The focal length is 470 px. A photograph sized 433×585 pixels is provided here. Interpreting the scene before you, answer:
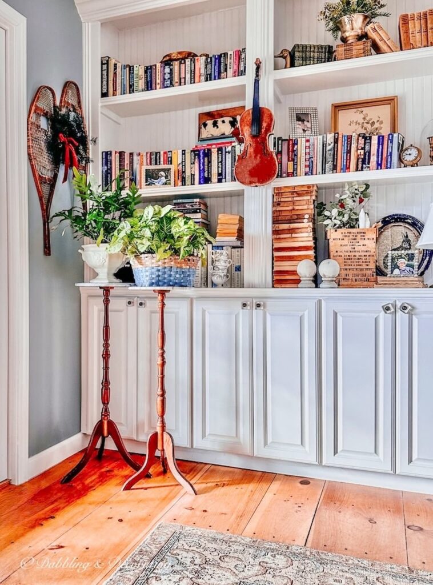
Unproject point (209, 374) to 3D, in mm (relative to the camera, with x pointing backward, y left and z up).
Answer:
(-2441, 34, -427)

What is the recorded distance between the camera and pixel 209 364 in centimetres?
244

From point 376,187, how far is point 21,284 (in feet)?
6.21

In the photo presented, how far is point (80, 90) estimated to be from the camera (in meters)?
2.73

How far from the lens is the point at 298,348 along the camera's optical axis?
2285mm

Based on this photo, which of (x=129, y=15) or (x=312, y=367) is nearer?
(x=312, y=367)

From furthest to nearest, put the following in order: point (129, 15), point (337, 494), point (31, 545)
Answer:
point (129, 15) → point (337, 494) → point (31, 545)

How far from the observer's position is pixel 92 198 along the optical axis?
7.61ft

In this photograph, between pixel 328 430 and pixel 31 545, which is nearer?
pixel 31 545

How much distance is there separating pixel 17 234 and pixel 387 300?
5.79ft

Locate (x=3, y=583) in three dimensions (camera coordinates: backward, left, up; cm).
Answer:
(-149, 68, -92)

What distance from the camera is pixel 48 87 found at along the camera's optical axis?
245 cm

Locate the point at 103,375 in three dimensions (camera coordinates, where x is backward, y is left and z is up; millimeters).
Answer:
(-2436, 586, -432)

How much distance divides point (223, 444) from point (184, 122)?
189cm

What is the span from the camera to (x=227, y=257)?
2.55 m

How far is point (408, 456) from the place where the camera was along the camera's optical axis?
212 centimetres

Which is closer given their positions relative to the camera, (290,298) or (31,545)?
(31,545)

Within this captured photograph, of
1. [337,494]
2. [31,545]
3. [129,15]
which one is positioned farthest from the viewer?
[129,15]

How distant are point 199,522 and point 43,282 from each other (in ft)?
4.56

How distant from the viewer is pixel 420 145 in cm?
242

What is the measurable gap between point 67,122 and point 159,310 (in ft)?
3.86

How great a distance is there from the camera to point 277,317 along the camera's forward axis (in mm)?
2316

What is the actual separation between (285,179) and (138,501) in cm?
170
